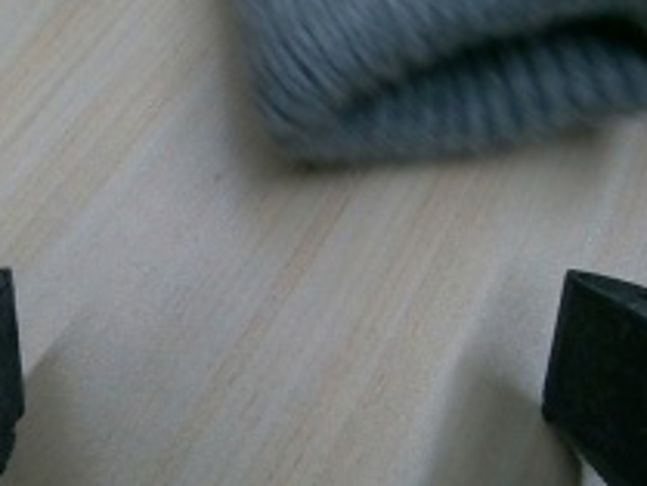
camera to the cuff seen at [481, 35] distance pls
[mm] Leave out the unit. 107
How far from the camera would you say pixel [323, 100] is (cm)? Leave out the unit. 10.8
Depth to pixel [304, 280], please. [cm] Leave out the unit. 11.6
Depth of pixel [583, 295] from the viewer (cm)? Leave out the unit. 8.9
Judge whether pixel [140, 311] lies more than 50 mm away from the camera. yes
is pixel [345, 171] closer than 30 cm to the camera yes
